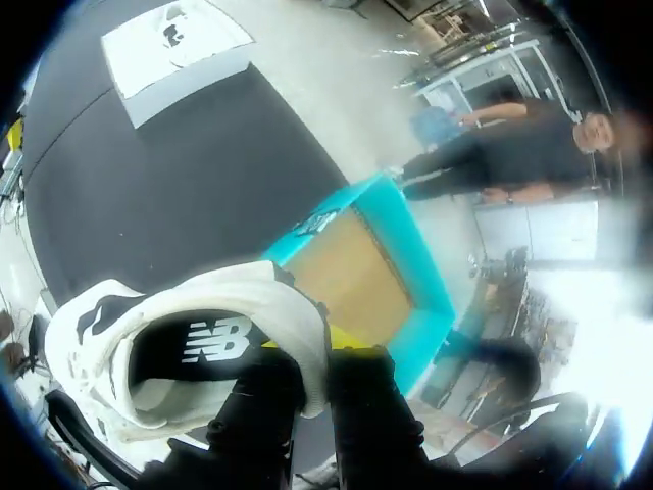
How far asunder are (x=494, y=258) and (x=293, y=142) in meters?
3.347

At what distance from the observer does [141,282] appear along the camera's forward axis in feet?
0.941

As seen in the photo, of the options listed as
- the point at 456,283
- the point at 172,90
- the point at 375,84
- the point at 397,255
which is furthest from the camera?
the point at 456,283

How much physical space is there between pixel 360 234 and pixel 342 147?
119.6 cm

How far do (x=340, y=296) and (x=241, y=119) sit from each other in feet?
1.435

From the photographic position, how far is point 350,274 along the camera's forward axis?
1.563 feet

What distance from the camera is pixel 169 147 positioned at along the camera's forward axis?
30.8 centimetres

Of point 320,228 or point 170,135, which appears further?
point 170,135

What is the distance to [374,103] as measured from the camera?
5.338 feet

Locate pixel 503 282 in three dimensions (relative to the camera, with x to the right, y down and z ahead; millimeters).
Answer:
(2670, 507, 2249)

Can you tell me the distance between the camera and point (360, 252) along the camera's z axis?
0.488 metres

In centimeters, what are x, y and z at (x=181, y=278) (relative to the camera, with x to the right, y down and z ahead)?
(-24.7, 5.5, 32.4)

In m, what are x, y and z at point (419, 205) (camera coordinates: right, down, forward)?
(0.922, -0.384, 1.812)

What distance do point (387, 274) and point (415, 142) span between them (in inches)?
75.44

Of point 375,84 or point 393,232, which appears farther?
point 375,84

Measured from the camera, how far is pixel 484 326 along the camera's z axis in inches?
94.14

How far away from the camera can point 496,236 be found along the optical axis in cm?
221.5

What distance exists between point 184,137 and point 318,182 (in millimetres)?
302

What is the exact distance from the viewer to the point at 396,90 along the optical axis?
1791 millimetres

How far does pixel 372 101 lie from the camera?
161.9 cm

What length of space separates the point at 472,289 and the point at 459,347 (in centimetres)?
80.7

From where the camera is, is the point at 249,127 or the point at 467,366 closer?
the point at 249,127

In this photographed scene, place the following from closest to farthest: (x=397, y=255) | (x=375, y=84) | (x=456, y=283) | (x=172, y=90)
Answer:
(x=172, y=90) < (x=397, y=255) < (x=375, y=84) < (x=456, y=283)
